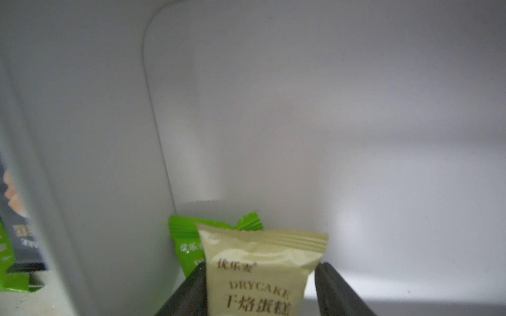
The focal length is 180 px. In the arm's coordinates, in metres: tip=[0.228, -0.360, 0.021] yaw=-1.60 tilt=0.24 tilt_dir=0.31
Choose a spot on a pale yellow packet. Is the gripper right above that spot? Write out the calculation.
Pale yellow packet: at (259, 265)
Where the gripper would land: (256, 262)
Gap right in the picture ≈ 0.003 m
Gap up in the picture ≈ 0.019 m
Picture right, in the arm's axes = (cos(yaw), sin(yaw)) = (cos(-1.60), sin(-1.60)) = (-0.029, -1.000)
Picture up, in the arm's axes = (-sin(yaw), cos(yaw)) = (1.000, -0.029)
Move = gap right × picture right + gap up × picture up = 0.003 × (-0.029, -1.000) + 0.019 × (1.000, -0.029) = (0.019, -0.004) m
Goal = tip + move = (0.228, -0.360) + (0.019, -0.004) = (0.247, -0.364) m
Length of the move = √(0.019² + (-0.004)²) = 0.019 m
Lined up (within 0.02 m)? 0.019 < 0.02, so yes
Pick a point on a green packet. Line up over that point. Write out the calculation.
Green packet: at (183, 229)
Where the gripper would land: (256, 262)
Gap right in the picture ≈ -0.037 m
Gap up in the picture ≈ 0.019 m
Picture right, in the arm's axes = (cos(yaw), sin(yaw)) = (cos(-1.60), sin(-1.60)) = (-0.029, -1.000)
Picture up, in the arm's axes = (-sin(yaw), cos(yaw)) = (1.000, -0.029)
Move = gap right × picture right + gap up × picture up = -0.037 × (-0.029, -1.000) + 0.019 × (1.000, -0.029) = (0.020, 0.036) m
Goal = tip + move = (0.228, -0.360) + (0.020, 0.036) = (0.248, -0.324) m
Length of the move = √(0.020² + 0.036²) = 0.041 m
Lined up already (within 0.02 m)? 0.041 ≥ 0.02, so no
